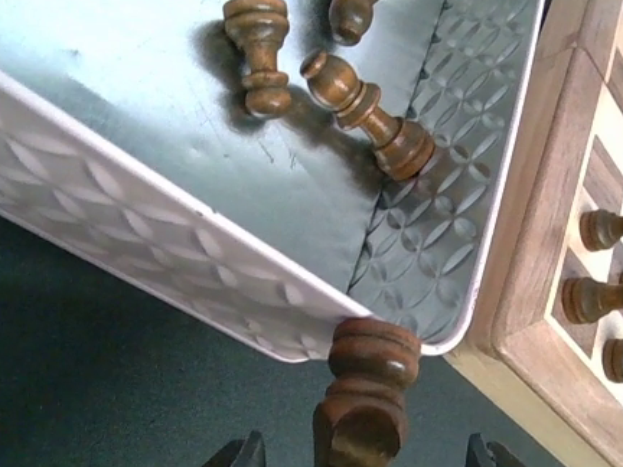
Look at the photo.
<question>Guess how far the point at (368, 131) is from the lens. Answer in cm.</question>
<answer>15.7</answer>
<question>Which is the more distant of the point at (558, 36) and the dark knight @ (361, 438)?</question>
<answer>point at (558, 36)</answer>
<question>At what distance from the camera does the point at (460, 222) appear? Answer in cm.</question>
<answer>13.3</answer>
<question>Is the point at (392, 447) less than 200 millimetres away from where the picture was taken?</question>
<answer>yes</answer>
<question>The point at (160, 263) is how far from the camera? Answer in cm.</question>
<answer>10.3</answer>
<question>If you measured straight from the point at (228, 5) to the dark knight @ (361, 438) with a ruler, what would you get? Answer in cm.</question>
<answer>10.2</answer>
